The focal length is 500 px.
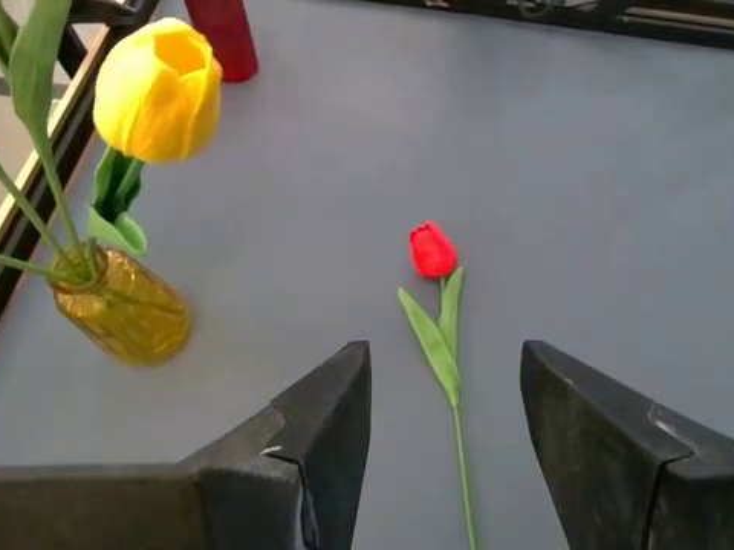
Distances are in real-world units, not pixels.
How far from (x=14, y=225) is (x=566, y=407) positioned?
48.6 cm

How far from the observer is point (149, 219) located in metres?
0.45

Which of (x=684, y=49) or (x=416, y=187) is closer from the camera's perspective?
(x=416, y=187)

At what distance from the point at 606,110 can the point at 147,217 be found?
0.47m

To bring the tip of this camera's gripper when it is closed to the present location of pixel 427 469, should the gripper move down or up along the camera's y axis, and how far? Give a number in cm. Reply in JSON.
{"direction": "down", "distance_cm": 12.2}

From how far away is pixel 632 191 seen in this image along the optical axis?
0.47 m

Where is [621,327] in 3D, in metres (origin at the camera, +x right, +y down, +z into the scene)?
(0.216, 0.045, 0.404)

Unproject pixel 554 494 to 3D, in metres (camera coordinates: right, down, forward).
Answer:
(0.034, 0.040, 0.086)

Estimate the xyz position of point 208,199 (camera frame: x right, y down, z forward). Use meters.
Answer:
(-0.143, -0.069, 0.461)

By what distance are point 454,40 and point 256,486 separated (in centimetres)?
59.3

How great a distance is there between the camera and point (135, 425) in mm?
374

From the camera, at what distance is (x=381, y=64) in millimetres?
536

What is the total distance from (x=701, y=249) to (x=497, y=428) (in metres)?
0.26

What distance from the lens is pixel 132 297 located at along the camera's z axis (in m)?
0.33

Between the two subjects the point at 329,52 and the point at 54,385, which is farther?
the point at 329,52

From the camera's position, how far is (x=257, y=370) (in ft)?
1.28

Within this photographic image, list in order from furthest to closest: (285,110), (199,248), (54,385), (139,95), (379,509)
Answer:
(285,110)
(199,248)
(54,385)
(379,509)
(139,95)

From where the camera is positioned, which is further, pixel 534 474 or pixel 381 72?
pixel 381 72

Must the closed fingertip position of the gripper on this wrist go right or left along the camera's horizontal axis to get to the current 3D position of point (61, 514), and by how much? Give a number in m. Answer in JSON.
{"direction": "left", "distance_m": 0.040}

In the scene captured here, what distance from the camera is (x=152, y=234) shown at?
17.51 inches

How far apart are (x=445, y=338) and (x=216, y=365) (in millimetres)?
181

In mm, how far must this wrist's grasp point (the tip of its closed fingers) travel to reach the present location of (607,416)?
44

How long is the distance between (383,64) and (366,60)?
1.9 cm

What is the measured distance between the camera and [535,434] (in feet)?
0.31

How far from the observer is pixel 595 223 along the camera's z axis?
1.474 feet

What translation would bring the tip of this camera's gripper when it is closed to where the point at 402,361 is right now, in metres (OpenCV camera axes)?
(0.011, 0.049, 0.285)

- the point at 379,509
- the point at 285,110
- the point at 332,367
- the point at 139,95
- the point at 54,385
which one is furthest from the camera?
the point at 285,110
